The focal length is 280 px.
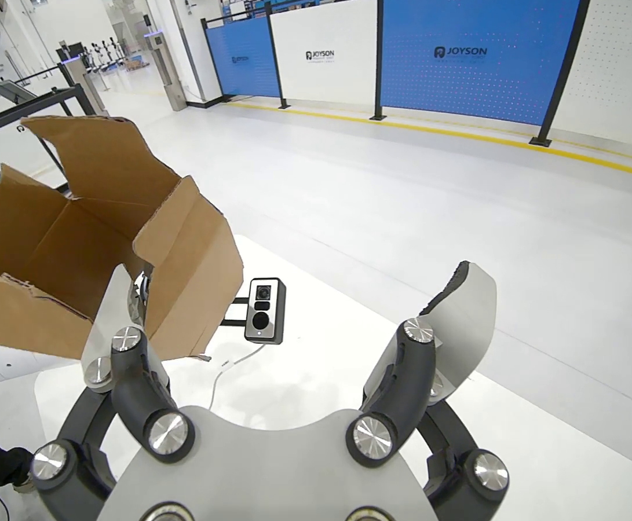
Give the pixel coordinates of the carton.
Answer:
[72, 237]

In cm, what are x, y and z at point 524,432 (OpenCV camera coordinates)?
(28.9, 24.0, 40.8)

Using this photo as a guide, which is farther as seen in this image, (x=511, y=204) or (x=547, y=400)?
(x=511, y=204)

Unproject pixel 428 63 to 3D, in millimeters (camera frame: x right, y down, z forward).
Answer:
(927, -1617, 2281)

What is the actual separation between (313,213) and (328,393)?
4.718 ft

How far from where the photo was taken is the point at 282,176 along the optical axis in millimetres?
2182

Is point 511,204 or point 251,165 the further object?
point 251,165

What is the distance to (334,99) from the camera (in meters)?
2.993

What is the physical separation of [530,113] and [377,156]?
3.744 ft

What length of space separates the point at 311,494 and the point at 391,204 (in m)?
1.847

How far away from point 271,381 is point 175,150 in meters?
3.191

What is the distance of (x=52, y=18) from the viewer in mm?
3232

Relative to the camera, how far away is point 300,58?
2.892 meters

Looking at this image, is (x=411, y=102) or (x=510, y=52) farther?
(x=411, y=102)

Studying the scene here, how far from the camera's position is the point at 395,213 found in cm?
173.3

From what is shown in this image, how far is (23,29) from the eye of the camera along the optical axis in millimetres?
3020

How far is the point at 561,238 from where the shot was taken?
1486 mm

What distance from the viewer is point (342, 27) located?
2476 millimetres
